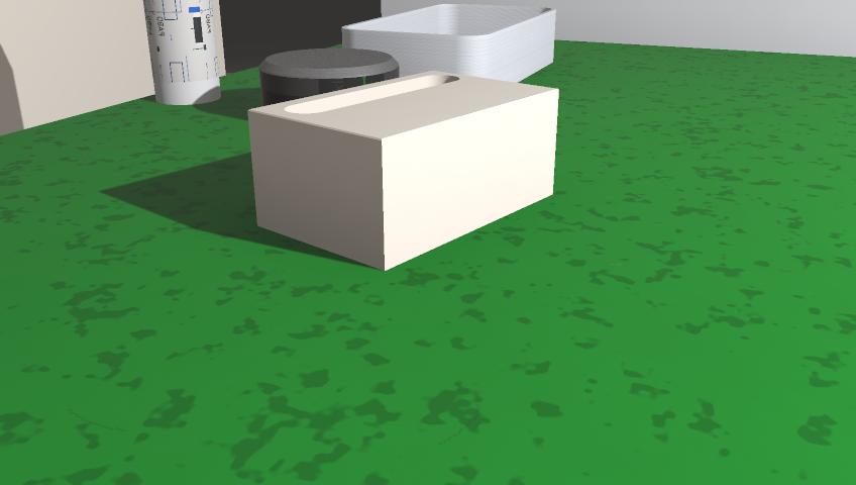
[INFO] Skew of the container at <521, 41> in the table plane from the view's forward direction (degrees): 23 degrees
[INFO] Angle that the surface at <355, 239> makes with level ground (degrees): 90 degrees
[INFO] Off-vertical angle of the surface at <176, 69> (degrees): 0 degrees
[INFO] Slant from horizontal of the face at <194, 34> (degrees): 90 degrees
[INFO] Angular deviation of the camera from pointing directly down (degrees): 68 degrees
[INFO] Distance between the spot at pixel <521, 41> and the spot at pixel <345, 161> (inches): 13.9 in
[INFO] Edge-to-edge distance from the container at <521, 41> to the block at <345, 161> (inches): 5.9 in
